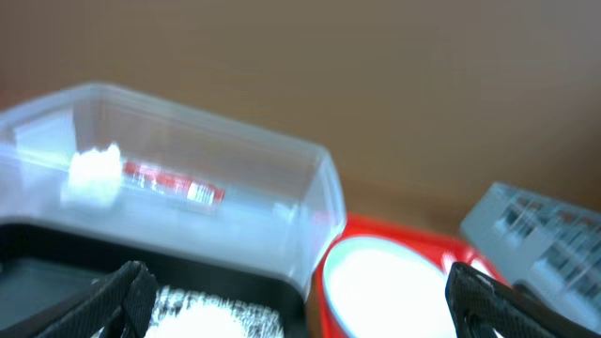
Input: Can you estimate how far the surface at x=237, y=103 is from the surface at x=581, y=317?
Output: 59.5 centimetres.
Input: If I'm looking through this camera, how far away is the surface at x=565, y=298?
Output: 38.7 centimetres.
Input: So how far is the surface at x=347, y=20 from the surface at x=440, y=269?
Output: 43.2 centimetres.
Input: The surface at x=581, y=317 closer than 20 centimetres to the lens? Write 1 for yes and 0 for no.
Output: 0
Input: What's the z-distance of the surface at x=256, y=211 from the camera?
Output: 41.9 centimetres.
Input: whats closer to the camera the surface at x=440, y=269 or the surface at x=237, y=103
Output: The surface at x=440, y=269.
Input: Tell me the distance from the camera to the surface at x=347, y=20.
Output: 52.8 centimetres.
